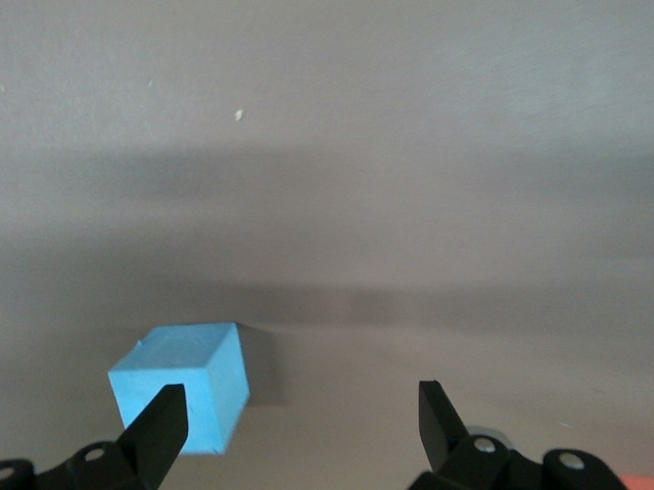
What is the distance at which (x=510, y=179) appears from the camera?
234 mm

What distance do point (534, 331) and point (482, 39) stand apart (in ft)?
0.603

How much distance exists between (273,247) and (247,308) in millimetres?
49

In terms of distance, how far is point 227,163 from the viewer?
0.243 m

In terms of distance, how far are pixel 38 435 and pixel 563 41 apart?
0.457 m

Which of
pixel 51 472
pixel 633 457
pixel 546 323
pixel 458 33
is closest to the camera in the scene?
pixel 51 472

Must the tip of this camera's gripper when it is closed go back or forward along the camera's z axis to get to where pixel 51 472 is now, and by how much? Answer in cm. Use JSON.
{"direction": "back", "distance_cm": 5.9}

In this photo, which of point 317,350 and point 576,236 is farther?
point 317,350

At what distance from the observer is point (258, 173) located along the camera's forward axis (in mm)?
243

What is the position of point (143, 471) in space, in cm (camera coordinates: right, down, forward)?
(-5.4, 6.5, 11.4)

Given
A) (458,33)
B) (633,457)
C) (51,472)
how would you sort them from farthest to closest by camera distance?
(633,457) > (458,33) > (51,472)

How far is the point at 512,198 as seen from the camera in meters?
0.237

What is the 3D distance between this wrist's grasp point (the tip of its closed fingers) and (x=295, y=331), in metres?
0.110

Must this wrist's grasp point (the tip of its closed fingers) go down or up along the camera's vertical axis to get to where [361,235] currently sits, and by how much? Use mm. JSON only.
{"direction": "up", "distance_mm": 67}

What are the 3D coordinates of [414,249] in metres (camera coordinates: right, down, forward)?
(0.054, 0.002, 0.250)

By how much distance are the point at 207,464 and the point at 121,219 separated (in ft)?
0.670

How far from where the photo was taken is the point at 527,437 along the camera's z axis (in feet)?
0.937

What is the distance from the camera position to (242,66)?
0.741ft

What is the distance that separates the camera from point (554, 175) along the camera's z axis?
23.1cm

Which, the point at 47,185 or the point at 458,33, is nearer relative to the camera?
the point at 458,33

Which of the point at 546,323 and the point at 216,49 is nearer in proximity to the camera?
the point at 216,49

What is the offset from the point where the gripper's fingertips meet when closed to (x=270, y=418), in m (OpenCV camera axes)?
(-0.034, 0.069, 0.133)

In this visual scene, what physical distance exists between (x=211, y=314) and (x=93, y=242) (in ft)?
0.302

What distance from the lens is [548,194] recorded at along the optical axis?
0.235m

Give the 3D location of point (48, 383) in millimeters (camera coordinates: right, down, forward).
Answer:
(-215, 105, 299)

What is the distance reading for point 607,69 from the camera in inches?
8.39

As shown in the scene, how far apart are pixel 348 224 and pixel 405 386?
125 mm
